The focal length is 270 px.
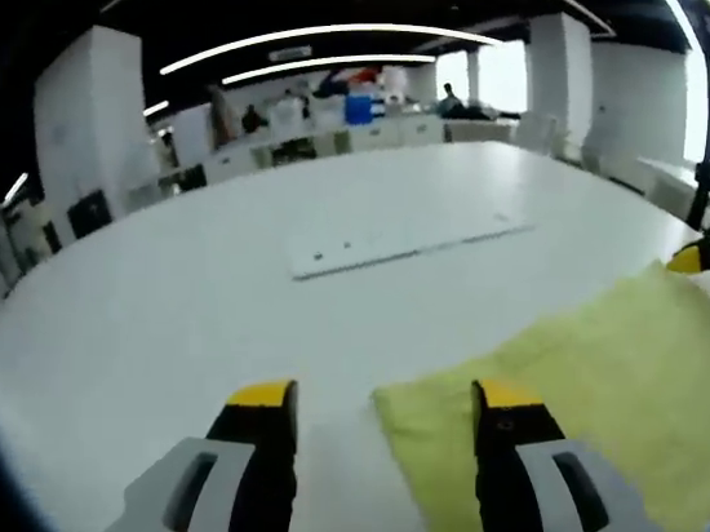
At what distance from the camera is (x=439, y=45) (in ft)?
15.764

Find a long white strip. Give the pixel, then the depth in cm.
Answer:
(404,238), 29.2 cm

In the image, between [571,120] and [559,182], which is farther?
[571,120]

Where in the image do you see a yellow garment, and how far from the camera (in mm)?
[591,376], 112 mm

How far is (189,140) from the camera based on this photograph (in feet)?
5.437

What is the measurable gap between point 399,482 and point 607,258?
0.302 m

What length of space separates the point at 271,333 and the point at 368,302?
0.259 feet

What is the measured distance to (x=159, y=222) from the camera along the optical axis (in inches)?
20.23

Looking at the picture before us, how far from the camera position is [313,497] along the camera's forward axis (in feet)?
0.314

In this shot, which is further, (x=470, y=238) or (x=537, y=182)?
(x=537, y=182)

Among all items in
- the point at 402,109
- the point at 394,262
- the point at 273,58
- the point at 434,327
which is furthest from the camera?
the point at 273,58

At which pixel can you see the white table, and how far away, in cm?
[218,298], 24.3 cm

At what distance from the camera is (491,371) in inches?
5.50

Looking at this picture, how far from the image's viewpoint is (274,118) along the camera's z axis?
5.831ft

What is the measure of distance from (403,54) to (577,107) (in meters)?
4.397

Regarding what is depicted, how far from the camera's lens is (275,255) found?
0.299m

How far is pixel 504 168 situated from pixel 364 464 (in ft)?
2.022

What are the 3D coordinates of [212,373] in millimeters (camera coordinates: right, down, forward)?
(-104, 76, 167)

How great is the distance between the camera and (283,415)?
0.271ft

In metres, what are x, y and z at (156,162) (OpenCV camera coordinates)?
(-1.610, -0.815, 1.656)
